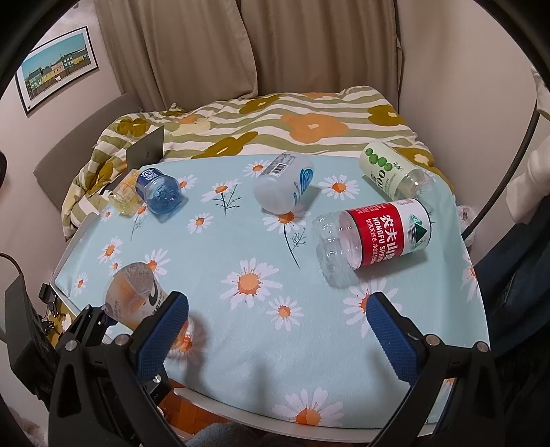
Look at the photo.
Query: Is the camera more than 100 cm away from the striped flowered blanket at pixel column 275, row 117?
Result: nope
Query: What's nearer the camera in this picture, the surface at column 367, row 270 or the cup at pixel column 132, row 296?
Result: the cup at pixel column 132, row 296
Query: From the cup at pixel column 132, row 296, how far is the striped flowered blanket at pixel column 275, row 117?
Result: approximately 91.5 cm
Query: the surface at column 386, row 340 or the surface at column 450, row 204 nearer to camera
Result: the surface at column 386, row 340
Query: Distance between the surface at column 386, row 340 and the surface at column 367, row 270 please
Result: approximately 14.3 cm
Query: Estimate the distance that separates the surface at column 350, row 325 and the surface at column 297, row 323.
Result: approximately 5.2 cm
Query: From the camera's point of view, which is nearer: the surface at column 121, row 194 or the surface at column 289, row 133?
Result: the surface at column 121, row 194
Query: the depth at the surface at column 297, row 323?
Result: approximately 19.5 cm
